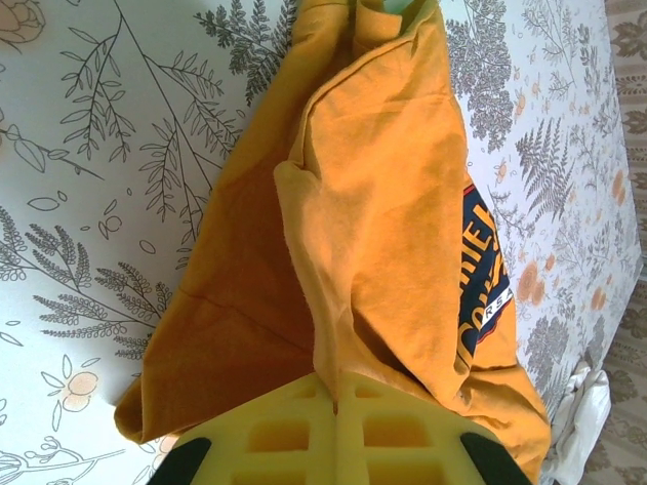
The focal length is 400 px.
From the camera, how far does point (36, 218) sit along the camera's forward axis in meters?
0.141

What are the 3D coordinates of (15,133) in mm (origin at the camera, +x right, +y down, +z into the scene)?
(-102, -36, 132)

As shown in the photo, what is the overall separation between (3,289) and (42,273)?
12 mm

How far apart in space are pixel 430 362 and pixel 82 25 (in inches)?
9.46

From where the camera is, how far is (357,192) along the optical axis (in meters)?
0.206

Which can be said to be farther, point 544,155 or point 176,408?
point 544,155

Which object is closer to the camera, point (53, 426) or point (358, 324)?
point (53, 426)

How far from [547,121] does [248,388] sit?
14.23 inches

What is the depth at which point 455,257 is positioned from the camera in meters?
0.251

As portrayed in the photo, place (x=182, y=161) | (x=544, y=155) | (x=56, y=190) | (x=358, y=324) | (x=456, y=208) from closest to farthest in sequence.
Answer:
(x=56, y=190), (x=182, y=161), (x=358, y=324), (x=456, y=208), (x=544, y=155)

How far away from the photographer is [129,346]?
17.2cm

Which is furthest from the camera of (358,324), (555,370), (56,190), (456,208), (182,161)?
(555,370)

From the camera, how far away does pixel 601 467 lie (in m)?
0.712

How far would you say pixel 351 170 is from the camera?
19.9 centimetres

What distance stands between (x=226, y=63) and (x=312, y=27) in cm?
4.7

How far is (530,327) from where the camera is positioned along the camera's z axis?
0.465 m

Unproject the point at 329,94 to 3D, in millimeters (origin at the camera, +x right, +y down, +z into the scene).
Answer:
(3, -66, 178)

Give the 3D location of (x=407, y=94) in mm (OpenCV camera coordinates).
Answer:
(44, -78, 209)

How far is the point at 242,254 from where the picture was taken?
0.629ft

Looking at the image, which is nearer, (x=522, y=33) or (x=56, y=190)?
(x=56, y=190)

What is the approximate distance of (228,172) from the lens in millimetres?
180

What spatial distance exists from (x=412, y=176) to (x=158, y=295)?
5.90 inches

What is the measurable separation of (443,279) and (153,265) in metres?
0.167
